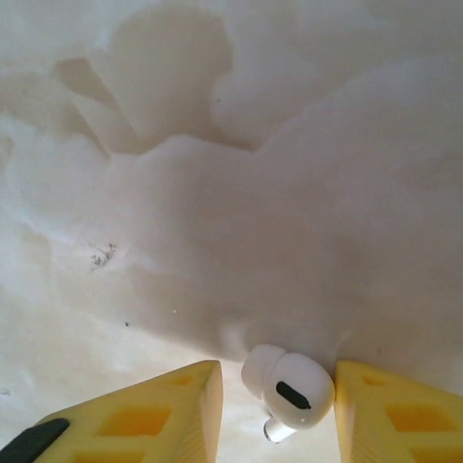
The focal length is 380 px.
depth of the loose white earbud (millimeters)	88
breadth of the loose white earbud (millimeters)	18
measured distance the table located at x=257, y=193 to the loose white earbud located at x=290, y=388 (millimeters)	46
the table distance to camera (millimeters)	79
